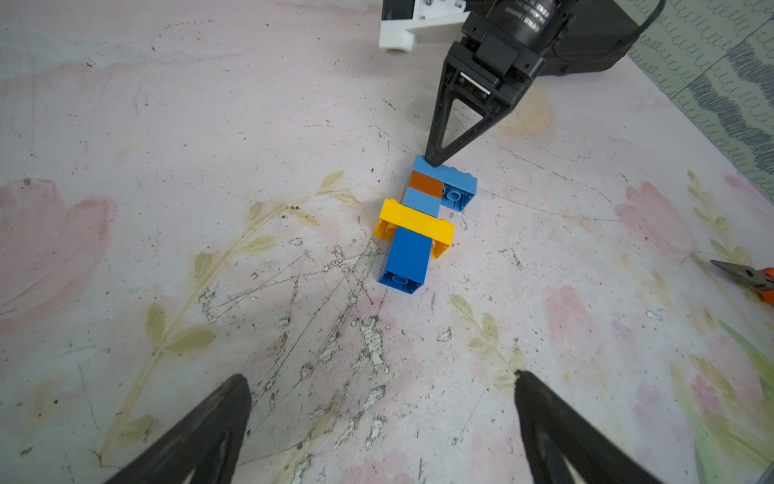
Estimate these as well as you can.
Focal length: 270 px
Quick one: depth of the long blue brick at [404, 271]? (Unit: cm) Estimated at 20.9 cm.
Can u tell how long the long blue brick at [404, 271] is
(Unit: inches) It comes to about 1.9 in.
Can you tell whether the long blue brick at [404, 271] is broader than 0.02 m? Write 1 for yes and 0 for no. 1
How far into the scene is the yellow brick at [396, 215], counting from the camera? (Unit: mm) 225 mm or so.
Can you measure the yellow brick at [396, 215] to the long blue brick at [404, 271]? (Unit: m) approx 0.044 m
